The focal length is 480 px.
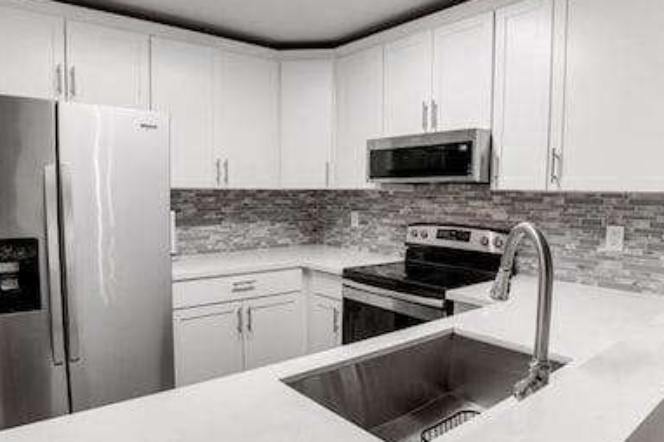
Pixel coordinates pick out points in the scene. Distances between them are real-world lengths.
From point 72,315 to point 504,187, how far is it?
6.82 ft

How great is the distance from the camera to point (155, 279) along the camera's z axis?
2256mm

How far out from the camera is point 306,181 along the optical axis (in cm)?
336

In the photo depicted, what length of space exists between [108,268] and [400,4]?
6.81ft

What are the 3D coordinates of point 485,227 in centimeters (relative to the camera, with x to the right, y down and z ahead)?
(87, 4, 275)

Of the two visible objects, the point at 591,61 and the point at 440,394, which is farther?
the point at 591,61

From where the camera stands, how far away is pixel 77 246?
6.58 feet

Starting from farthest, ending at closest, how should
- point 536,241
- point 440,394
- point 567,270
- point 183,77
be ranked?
point 183,77 > point 567,270 > point 440,394 > point 536,241

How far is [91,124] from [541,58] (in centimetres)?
203

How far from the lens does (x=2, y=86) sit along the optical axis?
2328mm

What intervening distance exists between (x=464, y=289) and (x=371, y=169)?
3.42 feet

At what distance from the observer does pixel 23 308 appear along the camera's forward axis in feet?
6.25

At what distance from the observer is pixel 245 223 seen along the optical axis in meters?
3.59

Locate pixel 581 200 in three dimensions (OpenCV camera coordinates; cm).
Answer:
(123, -9, 242)

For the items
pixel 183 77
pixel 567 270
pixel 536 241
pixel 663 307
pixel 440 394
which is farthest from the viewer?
pixel 183 77

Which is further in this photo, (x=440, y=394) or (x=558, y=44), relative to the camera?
(x=558, y=44)

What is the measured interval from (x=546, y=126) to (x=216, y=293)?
6.31ft

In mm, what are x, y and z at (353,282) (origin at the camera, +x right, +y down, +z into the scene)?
(120, 352, 2698)

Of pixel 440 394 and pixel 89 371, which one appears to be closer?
pixel 440 394

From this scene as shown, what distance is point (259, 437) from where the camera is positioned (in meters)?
0.93

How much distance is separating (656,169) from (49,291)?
97.9 inches

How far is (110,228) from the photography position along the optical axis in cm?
211

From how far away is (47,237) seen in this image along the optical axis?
1.94 m
